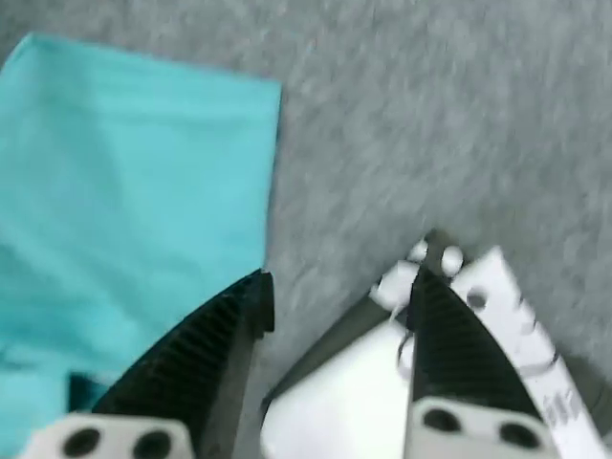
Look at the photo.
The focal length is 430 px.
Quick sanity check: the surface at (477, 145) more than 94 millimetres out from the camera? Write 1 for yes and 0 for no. 1
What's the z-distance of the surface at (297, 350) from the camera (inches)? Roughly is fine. 9 inches
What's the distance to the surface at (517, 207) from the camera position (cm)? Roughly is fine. 22 centimetres
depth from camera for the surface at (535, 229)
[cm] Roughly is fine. 23 centimetres
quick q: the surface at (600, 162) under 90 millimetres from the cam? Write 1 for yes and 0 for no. 0
